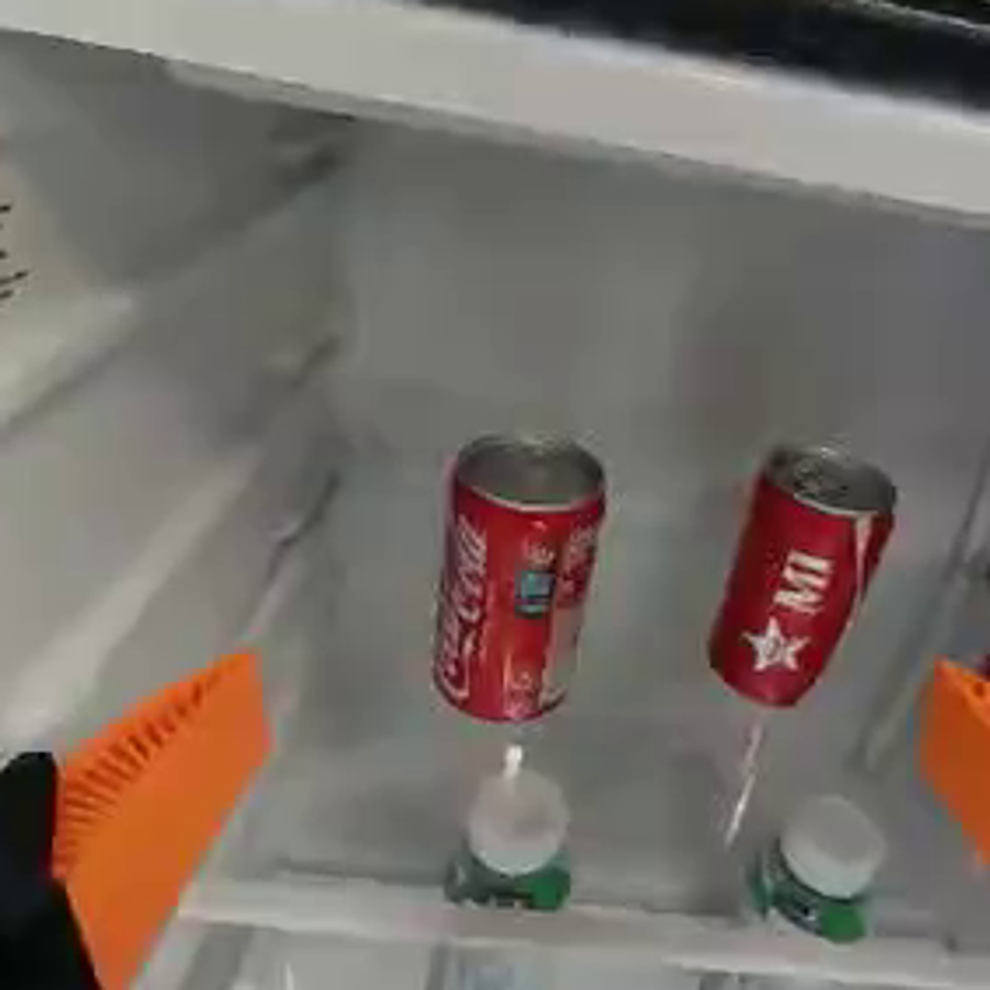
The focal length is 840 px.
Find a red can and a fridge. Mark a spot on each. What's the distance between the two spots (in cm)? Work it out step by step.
Red can: at (823, 508), depth ≈ 32.0 cm
Fridge: at (257, 64), depth ≈ 14.3 cm
Offset across the image ≈ 16.5 cm
Depth offset = 32.0 − 14.3 = 17.7 cm
Straight-line distance = √(offset across the image² + depth offset²) = √(16.5² + 17.7²) = 24.2 cm
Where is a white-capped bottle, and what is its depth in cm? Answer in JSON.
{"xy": [816, 869], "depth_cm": 34.5}
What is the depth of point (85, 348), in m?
0.195
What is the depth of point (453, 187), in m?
0.402
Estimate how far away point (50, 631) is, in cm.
21.0
